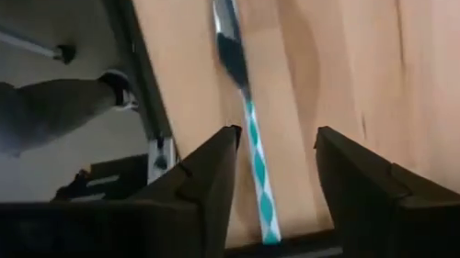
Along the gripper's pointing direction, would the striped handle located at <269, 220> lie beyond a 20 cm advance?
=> nope
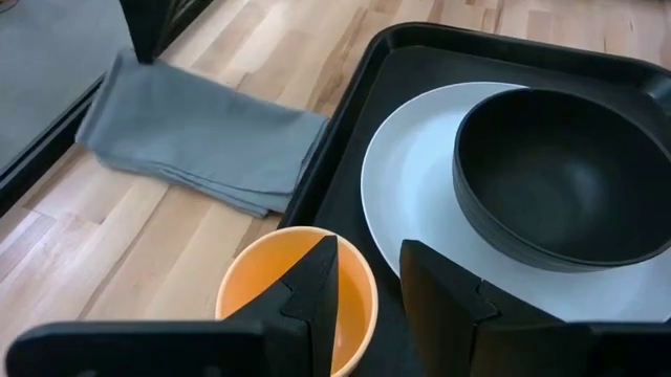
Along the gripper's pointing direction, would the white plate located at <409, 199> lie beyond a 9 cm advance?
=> yep
